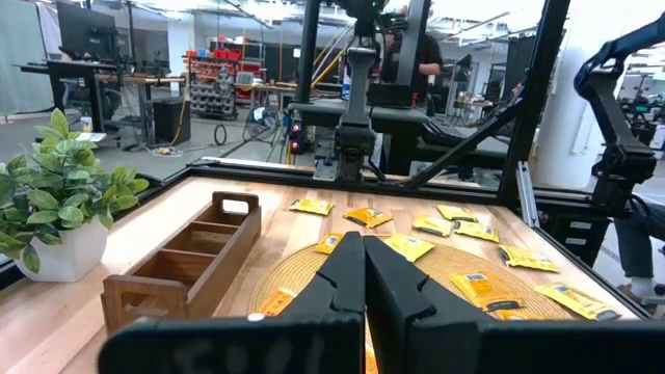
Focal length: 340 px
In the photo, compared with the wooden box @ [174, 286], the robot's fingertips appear higher.
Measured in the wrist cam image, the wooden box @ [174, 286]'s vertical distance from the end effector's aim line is 0.126 m down.
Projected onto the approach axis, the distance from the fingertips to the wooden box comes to 0.153 m.
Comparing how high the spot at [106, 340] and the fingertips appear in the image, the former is lower.
